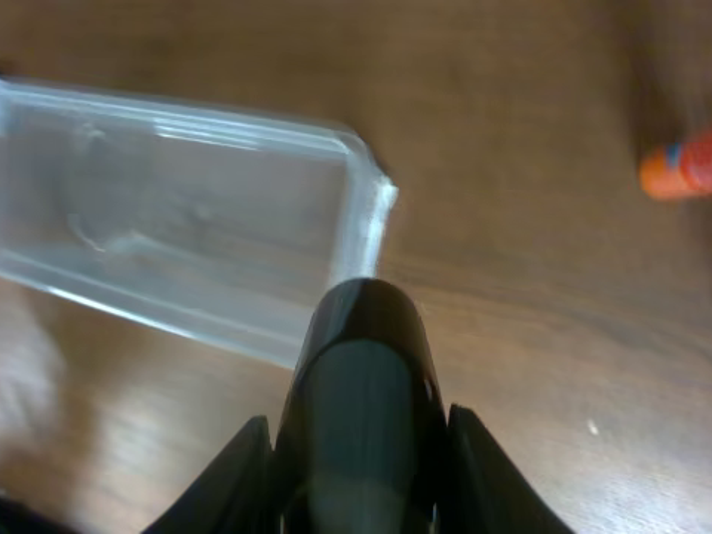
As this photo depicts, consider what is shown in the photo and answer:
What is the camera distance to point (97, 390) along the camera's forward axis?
444mm

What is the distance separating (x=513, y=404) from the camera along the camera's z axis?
33.2 centimetres

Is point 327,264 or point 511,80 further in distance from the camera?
point 327,264

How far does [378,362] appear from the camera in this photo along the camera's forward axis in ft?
0.293

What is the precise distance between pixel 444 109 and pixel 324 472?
0.962 ft

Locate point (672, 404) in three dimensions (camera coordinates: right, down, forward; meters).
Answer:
(0.196, 0.085, 0.303)

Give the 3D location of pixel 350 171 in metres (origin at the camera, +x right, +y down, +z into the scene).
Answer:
(-0.004, -0.069, 0.349)

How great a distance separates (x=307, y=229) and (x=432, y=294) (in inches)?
4.12

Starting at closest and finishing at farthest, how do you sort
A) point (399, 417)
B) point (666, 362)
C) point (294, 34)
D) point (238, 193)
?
point (399, 417), point (666, 362), point (294, 34), point (238, 193)

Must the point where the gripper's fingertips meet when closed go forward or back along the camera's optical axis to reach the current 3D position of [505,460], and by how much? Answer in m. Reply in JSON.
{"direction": "back", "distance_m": 0.021}

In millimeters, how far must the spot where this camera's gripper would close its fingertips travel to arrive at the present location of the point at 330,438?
16

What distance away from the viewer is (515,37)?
30.9cm

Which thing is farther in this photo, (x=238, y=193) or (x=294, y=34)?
(x=238, y=193)

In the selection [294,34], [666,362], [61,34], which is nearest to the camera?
[666,362]

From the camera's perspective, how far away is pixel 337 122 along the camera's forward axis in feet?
1.144

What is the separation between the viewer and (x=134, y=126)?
403 mm

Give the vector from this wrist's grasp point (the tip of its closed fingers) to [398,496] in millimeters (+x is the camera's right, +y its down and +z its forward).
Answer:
(10, 1, -21)

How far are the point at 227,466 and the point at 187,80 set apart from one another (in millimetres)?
379

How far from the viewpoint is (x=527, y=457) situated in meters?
0.333

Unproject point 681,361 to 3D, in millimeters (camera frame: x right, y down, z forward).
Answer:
(199, 58, 300)

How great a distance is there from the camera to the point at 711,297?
0.957 ft

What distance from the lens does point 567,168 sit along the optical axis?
30.7 cm

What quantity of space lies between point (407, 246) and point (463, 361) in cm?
8.9

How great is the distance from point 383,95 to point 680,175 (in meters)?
0.186

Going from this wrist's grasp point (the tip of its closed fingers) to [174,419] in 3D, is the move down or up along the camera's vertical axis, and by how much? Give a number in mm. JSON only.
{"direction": "down", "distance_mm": 100}

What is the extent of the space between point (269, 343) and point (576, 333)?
0.223 metres

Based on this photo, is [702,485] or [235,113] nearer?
[702,485]
